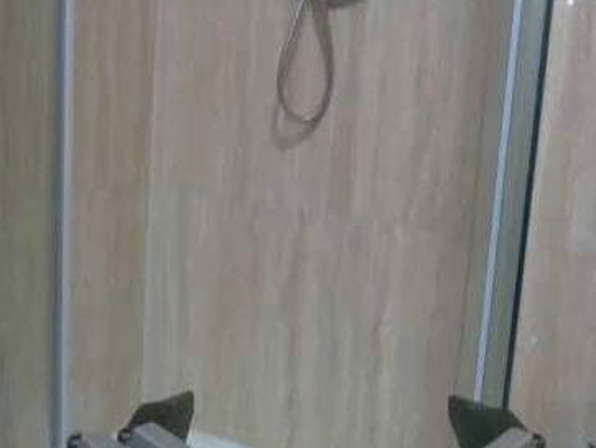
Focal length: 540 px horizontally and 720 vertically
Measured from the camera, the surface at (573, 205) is 1027 mm away.
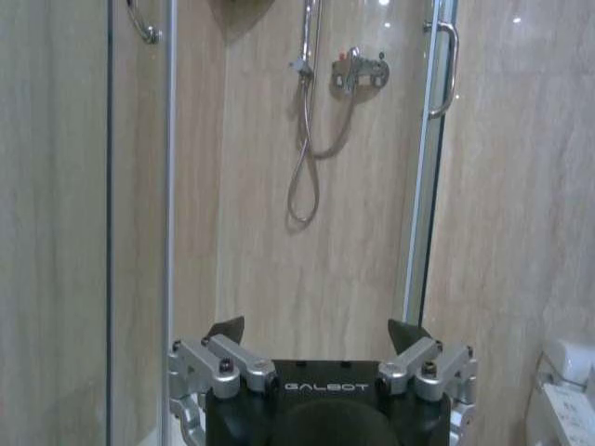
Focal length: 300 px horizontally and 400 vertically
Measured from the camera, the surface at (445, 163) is 1021 mm away.
